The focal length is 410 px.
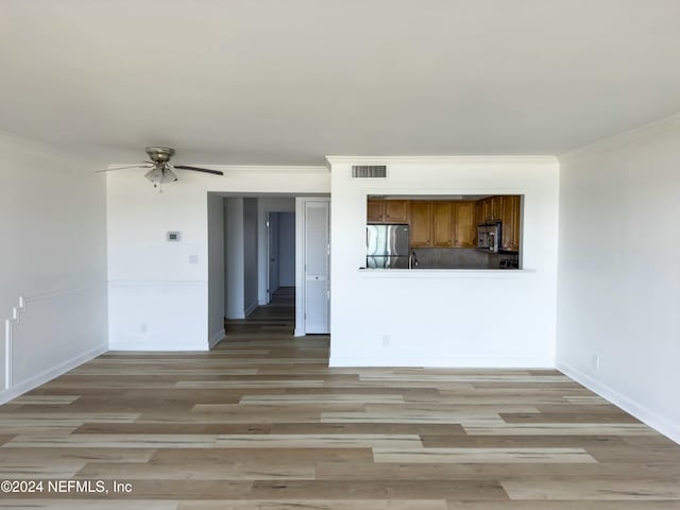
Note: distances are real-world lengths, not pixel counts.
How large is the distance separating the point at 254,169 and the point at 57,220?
2.20 metres

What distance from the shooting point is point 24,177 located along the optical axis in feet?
12.7

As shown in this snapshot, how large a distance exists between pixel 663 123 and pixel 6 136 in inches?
213

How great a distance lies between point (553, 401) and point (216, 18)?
3949mm

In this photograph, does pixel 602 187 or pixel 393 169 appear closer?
pixel 602 187

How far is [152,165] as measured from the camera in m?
4.68

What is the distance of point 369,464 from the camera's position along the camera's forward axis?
2.67 metres

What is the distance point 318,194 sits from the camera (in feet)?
17.8

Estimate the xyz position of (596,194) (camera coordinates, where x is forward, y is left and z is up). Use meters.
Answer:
(3.91, -2.47, 0.58)

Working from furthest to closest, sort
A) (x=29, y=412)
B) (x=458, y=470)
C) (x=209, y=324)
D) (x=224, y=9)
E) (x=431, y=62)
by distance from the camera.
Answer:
(x=209, y=324) → (x=29, y=412) → (x=458, y=470) → (x=431, y=62) → (x=224, y=9)

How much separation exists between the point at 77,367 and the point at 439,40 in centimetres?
496

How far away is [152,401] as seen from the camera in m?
3.72

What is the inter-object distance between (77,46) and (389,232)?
542 cm

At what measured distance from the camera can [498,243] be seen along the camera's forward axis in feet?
18.9

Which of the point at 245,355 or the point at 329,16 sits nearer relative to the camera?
the point at 329,16

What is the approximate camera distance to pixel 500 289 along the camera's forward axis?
182 inches

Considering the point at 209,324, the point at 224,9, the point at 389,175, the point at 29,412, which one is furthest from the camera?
the point at 209,324

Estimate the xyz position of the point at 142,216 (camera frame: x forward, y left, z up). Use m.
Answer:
(5.21, 2.53, 0.50)

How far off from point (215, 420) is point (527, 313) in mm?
3490

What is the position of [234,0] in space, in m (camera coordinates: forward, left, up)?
(1.55, 0.40, 0.97)

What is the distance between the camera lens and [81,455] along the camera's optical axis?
9.12 feet

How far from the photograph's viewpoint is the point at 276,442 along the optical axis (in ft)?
9.71

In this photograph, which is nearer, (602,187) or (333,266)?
(602,187)
